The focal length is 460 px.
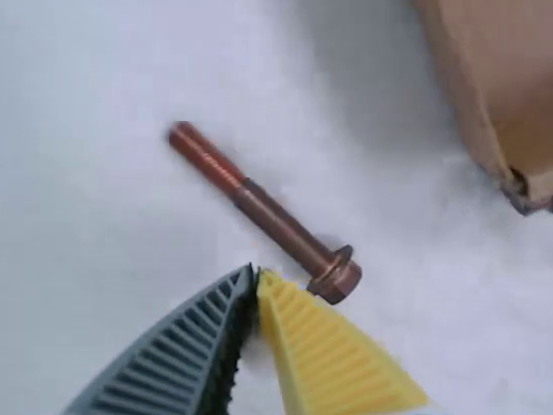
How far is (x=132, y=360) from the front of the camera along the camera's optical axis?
0.093m

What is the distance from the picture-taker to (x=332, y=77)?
130mm

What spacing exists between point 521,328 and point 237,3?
13.7 cm

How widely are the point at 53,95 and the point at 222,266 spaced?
74 mm

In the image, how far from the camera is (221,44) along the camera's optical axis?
12.9cm

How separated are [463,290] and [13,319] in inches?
6.16

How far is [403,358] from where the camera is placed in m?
0.162

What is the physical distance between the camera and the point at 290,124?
0.135 meters

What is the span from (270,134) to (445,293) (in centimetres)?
7.7

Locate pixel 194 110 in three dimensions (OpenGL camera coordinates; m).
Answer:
(-0.024, 0.029, -0.135)

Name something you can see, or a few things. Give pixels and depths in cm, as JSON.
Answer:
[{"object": "table", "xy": [70, 72], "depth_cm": 13.5}, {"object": "cardboard box", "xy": [505, 60], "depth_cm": 12.5}, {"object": "bolt", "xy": [252, 206], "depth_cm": 13.9}]

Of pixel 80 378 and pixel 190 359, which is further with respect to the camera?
pixel 80 378

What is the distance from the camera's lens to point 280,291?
0.120 meters

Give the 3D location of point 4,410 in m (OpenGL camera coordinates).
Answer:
(-0.108, -0.080, -0.182)

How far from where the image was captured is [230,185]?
13.8 cm

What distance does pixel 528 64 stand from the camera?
12.6 cm

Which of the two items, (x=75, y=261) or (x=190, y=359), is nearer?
(x=190, y=359)
